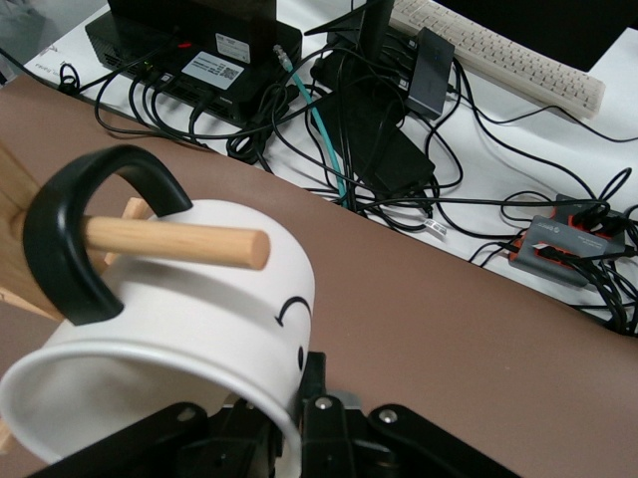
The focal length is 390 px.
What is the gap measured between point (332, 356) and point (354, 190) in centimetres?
20.6

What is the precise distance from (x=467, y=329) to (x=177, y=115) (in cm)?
48.5

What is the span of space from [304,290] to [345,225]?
0.33m

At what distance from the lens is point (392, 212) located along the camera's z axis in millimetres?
517

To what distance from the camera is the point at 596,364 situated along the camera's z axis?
1.432 ft

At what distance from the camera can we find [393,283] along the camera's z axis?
0.46 meters

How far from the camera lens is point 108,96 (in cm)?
55.6

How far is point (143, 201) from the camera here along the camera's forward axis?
0.18 meters

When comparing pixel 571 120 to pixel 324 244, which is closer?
pixel 324 244

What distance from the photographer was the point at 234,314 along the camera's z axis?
123 millimetres

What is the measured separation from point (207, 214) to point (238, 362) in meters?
0.06

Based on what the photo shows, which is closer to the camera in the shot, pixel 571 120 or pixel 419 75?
pixel 419 75

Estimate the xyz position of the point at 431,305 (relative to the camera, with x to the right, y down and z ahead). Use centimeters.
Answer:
(12.7, 7.2, 44.9)

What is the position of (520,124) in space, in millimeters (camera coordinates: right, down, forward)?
(323, -193, 624)

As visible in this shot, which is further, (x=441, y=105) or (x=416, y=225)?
(x=441, y=105)

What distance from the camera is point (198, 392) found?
0.570ft

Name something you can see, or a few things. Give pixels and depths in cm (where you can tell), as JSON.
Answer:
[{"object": "white mug", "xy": [294, 438]}, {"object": "wooden peg", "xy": [179, 242], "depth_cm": 9.5}]

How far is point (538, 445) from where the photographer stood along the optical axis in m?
0.39
